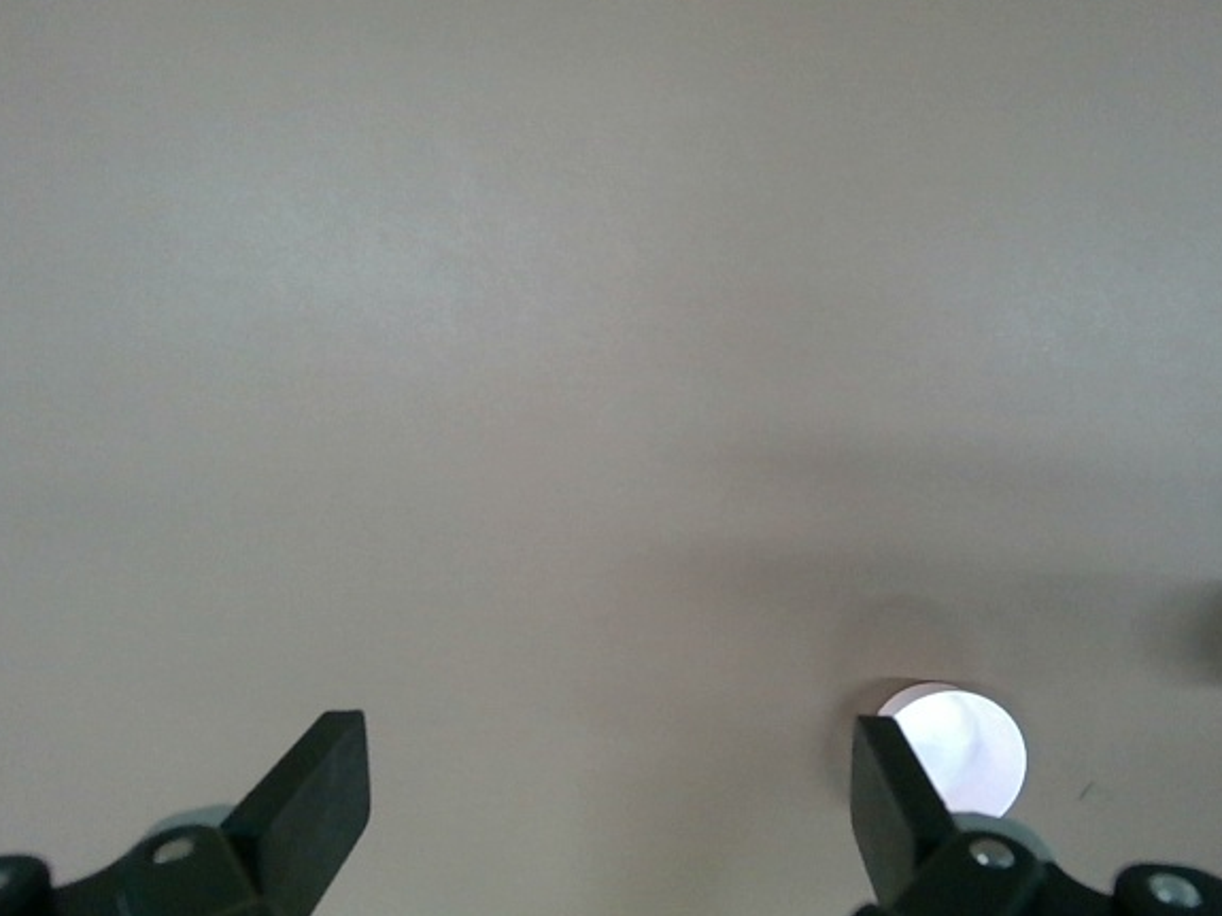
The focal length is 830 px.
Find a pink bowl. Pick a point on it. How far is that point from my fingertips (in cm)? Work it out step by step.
Where the fingertips would meet: at (609, 764), depth: about 16.4 cm
Pink bowl: at (957, 749), depth: about 64.9 cm
Forward = object depth - fingertip depth = 64.9 - 16.4 = 48.5 cm
Right of the fingertips: about 24.5 cm
Down from the fingertips: about 17.2 cm
Total distance = sqrt(forward^2 + right^2 + down^2) = sqrt(48.5^2 + 24.5^2 + 17.2^2) = 57.0 cm
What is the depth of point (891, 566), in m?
0.642
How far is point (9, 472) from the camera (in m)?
0.613
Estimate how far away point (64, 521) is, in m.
0.619
